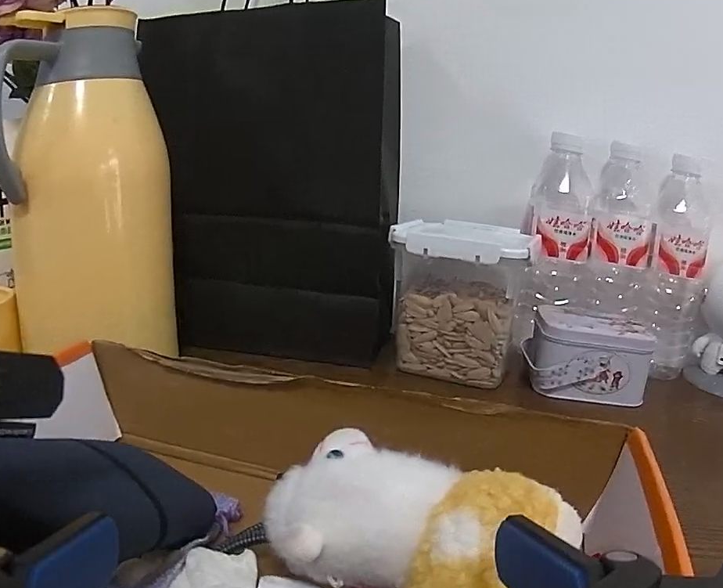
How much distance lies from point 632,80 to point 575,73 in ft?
0.204

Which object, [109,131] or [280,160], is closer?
[109,131]

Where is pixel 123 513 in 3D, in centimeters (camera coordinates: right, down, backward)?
(-8.6, 7.8, -18.8)

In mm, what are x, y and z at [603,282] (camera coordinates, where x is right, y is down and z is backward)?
(236, -17, -534)

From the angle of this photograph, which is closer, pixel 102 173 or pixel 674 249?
pixel 102 173

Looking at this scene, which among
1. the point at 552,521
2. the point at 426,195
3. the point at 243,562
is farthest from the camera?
the point at 426,195

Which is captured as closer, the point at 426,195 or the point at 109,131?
the point at 109,131

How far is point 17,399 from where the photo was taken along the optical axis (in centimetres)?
13.8

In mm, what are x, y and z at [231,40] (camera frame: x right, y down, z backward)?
(-116, -242, -502)

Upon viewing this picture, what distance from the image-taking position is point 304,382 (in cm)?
31.3

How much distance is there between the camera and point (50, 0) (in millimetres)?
434

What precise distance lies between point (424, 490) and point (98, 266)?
12.78 inches

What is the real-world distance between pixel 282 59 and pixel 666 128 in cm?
39.0

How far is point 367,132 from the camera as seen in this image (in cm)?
48.2

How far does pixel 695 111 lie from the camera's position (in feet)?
1.720

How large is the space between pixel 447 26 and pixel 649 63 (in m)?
0.214

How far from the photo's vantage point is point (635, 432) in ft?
0.861

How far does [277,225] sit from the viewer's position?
52.2cm

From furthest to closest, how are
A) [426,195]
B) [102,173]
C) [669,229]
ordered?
1. [426,195]
2. [669,229]
3. [102,173]

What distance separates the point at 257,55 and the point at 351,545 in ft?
1.453

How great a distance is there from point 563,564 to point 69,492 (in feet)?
0.530

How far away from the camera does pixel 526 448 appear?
0.287 metres

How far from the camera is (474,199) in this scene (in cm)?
59.5
